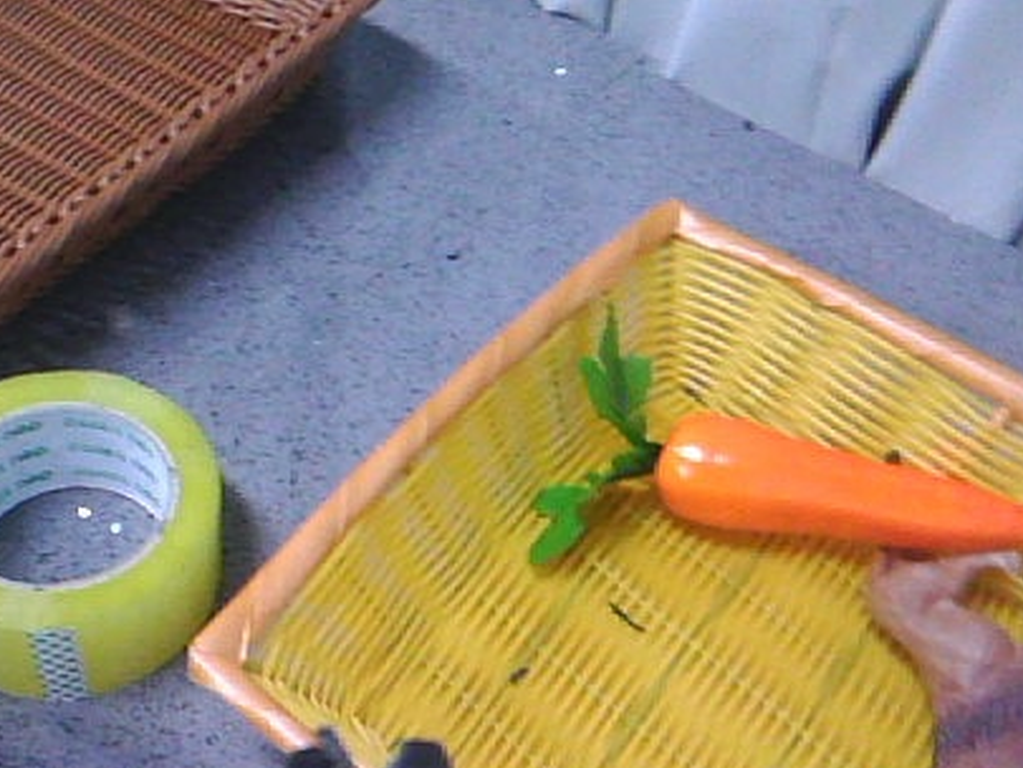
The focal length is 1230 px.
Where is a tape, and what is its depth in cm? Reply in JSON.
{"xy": [29, 435], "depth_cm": 45.4}
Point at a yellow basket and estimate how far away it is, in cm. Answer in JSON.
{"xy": [680, 718], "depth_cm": 42.8}
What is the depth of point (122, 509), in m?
0.48
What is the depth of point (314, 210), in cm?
58.6
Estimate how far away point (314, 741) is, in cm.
35.0
